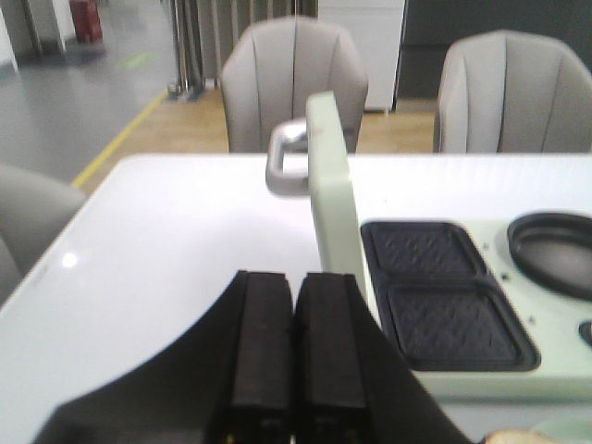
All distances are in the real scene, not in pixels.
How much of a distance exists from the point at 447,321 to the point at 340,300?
15.70 inches

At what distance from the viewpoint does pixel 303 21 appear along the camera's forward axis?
1.575 m

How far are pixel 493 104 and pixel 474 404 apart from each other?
1.116 metres

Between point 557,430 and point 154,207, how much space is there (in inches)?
24.22

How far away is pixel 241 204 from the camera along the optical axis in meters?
0.764

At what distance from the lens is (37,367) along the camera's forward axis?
0.475 m

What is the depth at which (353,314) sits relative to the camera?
0.095m

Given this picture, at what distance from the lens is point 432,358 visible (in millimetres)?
416

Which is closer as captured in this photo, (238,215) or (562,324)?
(562,324)

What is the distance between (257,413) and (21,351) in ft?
1.731

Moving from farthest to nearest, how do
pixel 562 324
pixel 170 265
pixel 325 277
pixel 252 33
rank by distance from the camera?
pixel 252 33 > pixel 170 265 > pixel 562 324 > pixel 325 277

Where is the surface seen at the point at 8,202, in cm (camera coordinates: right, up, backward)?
(-43.6, -0.1, -69.2)

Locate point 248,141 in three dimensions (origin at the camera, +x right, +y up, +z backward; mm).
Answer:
(-172, 214, -1610)

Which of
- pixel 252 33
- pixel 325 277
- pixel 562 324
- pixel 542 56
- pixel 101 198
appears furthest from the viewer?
pixel 252 33

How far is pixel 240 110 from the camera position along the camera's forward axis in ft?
5.043

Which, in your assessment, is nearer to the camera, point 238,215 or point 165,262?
point 165,262

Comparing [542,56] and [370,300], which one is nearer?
[370,300]

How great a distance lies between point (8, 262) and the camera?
0.692 metres

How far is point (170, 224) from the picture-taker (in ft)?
2.338

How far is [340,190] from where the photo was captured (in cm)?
31.9

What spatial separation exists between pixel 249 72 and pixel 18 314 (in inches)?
45.23

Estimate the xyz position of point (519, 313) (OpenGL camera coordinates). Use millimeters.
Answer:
(224, -113, -461)
